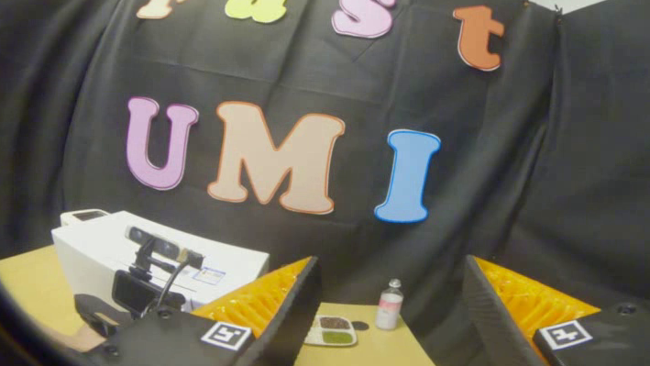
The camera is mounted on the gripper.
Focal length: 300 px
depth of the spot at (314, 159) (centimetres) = 84
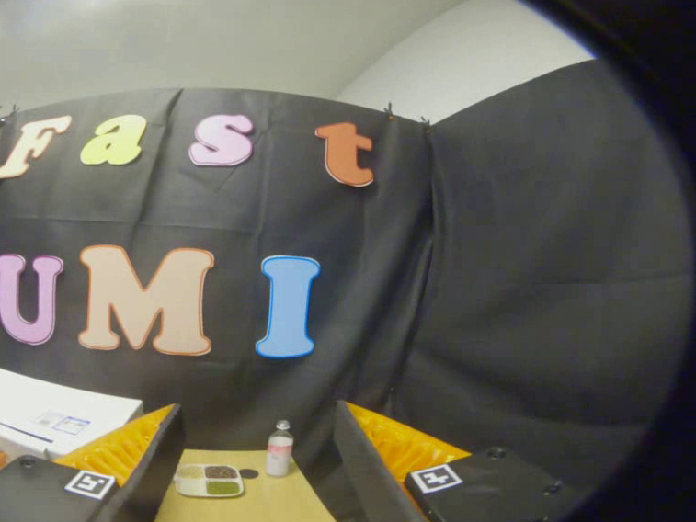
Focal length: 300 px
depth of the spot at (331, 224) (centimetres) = 88
